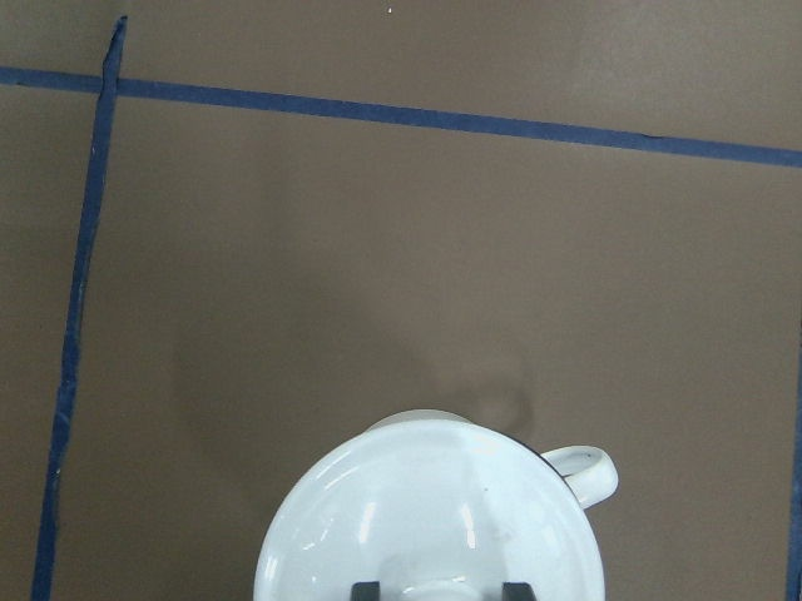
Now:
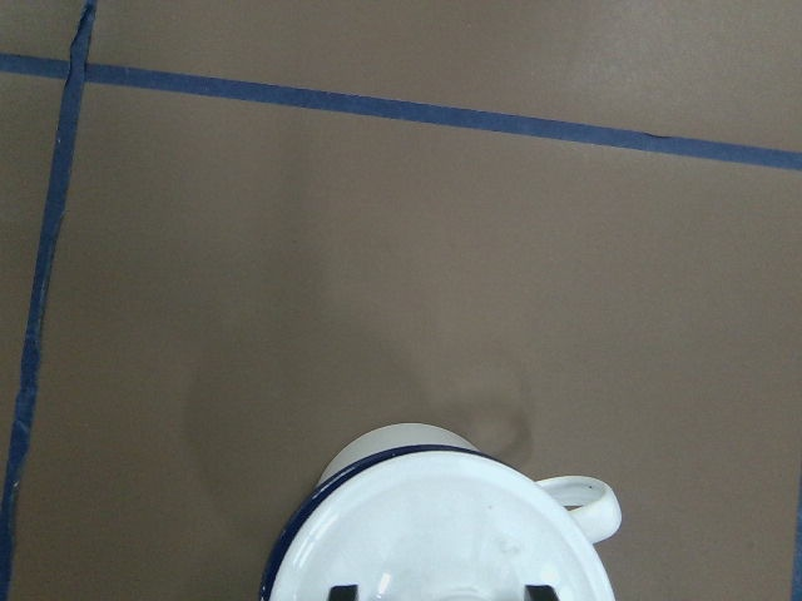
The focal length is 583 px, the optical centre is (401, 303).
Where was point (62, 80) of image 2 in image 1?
[95, 95]
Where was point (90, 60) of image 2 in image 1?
[122, 76]
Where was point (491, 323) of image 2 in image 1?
[500, 314]
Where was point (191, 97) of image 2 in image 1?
[216, 108]
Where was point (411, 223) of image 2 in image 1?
[423, 222]
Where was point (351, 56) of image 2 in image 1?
[364, 68]
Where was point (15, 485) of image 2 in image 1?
[57, 472]
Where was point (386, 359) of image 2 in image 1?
[402, 350]
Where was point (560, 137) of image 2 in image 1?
[561, 139]
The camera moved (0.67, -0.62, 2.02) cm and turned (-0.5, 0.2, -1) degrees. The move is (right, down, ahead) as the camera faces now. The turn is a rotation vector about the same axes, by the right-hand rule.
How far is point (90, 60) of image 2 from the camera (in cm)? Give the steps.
Match in image 1: (122, 76)
Lens distortion: small
Without the rotation = (122, 76) rotated by (0.5, -0.2, 1) degrees = (123, 65)
Parallax in x = 123 - 90 = 33 px
Pixels from centre = 123 - 401 = -278 px
Depth = (focal length · move right - pixels from centre · move ahead) / parallax = (583 · 0.67 - (-278) · 2.02) / 33 = (390.61 - (-561.56)) / 33 = 952.17 / 33 = 28.9 cm
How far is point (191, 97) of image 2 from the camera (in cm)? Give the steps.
Match in image 1: (216, 108)
Lens distortion: small
Without the rotation = (216, 108) rotated by (0.5, -0.2, 1) degrees = (217, 99)
Parallax in x = 217 - 191 = 26 px
Pixels from centre = 217 - 401 = -184 px
Depth = (focal length · move right - pixels from centre · move ahead) / parallax = (583 · 0.67 - (-184) · 2.02) / 26 = (390.61 - (-371.68)) / 26 = 762.29 / 26 = 29.3 cm
